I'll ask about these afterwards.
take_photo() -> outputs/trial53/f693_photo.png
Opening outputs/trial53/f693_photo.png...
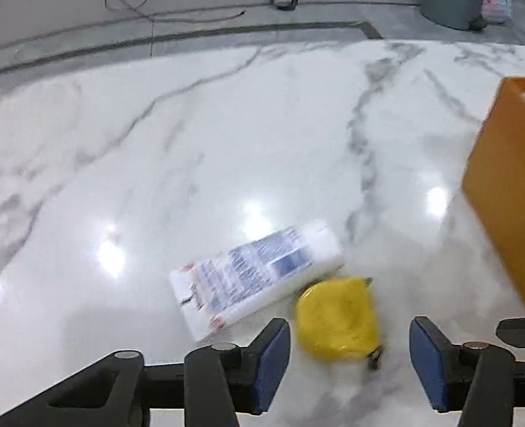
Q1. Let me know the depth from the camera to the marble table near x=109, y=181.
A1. 0.38m.

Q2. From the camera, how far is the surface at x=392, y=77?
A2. 0.50m.

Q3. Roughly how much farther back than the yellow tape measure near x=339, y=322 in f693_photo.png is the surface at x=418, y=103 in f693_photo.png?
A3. 0.20m.

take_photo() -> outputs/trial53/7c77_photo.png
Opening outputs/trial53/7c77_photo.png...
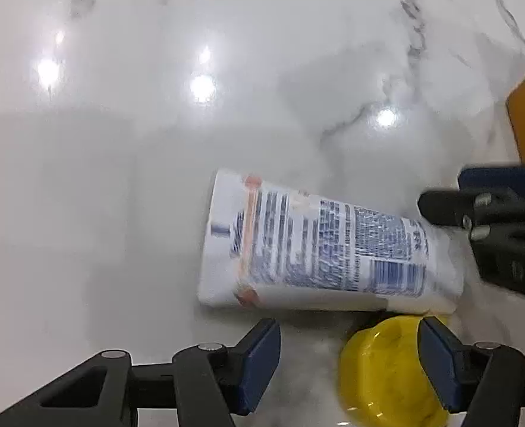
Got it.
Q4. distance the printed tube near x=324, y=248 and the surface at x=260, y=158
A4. 0.06m.

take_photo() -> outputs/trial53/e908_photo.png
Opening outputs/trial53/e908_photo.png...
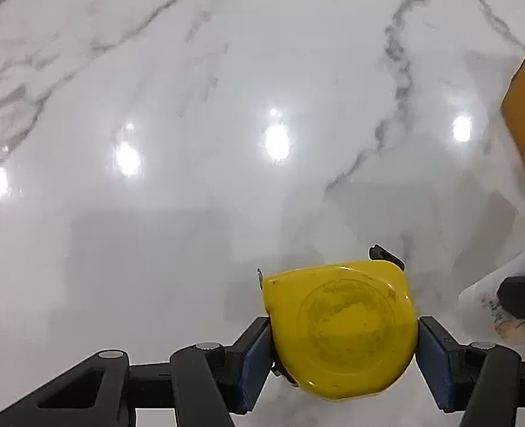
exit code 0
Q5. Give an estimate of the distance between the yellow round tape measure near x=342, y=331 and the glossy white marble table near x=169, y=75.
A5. 0.26m.

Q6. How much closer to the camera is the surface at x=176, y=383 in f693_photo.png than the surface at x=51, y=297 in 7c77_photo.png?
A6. 0.06m.

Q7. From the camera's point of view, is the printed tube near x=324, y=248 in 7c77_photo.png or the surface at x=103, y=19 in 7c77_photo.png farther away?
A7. The surface at x=103, y=19 in 7c77_photo.png.

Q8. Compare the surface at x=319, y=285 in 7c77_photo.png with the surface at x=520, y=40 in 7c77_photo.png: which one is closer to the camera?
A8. The surface at x=319, y=285 in 7c77_photo.png.

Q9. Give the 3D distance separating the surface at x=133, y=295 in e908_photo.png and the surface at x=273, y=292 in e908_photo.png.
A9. 0.13m.

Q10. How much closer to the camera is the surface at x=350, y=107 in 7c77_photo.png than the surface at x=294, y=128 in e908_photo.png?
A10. 0.07m.

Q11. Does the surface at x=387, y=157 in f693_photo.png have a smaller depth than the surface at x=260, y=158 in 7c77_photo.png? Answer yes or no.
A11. No.

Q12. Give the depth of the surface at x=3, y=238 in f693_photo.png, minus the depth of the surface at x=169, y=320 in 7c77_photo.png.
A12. 0.17m.

